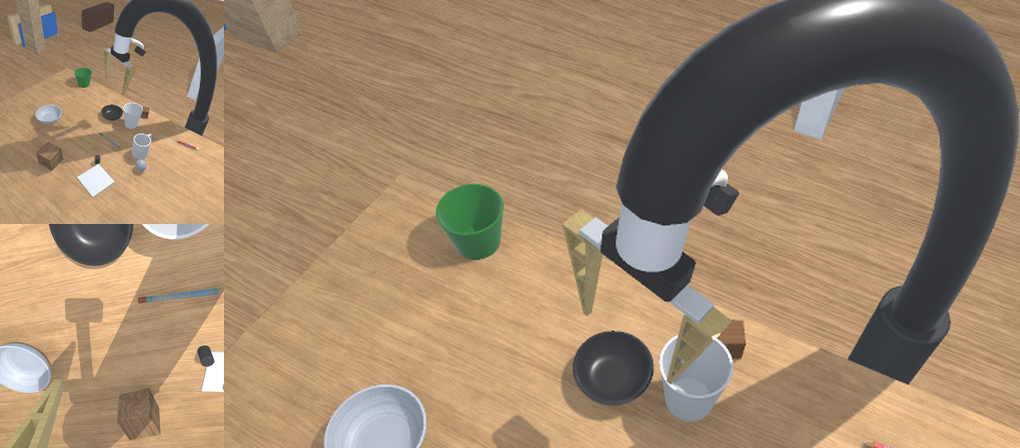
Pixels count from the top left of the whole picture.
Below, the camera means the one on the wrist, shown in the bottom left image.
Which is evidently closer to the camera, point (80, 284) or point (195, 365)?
point (80, 284)

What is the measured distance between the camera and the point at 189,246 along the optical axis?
30.9 centimetres

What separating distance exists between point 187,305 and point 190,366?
0.124 meters

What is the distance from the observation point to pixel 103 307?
0.375 metres

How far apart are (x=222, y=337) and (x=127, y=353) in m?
0.162

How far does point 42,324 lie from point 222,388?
0.349 meters

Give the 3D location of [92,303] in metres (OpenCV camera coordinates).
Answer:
(-0.030, -0.051, 0.373)

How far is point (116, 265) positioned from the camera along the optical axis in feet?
1.097

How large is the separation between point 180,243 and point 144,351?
186 mm

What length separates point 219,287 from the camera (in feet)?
1.101

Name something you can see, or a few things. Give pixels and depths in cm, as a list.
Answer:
- cylinder (206, 356): 37.5 cm
- block (138, 414): 42.9 cm
- bowl (19, 367): 46.8 cm
- pencil (180, 295): 34.0 cm

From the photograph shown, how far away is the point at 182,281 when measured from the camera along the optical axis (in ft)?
1.104

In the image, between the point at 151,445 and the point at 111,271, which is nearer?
the point at 111,271

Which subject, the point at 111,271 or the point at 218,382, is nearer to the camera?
the point at 111,271

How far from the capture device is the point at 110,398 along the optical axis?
50.0 centimetres

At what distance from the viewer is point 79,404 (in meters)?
0.522

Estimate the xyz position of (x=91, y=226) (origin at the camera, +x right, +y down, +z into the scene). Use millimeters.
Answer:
(-26, -139, 305)

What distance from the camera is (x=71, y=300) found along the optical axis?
1.230 ft
